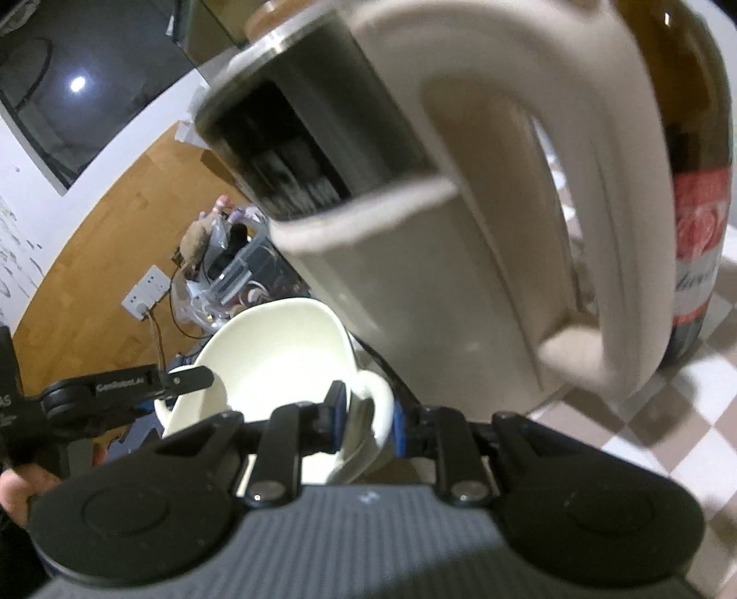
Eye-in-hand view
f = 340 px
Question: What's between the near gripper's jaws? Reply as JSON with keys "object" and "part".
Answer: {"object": "white bowl", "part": "side handle"}

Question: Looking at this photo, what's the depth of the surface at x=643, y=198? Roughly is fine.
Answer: Approx. 49 millimetres

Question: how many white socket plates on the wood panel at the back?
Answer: There are two white socket plates on the wood panel.

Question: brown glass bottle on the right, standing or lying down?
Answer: standing upright

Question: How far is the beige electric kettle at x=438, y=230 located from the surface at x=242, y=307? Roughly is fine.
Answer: Approx. 691 millimetres

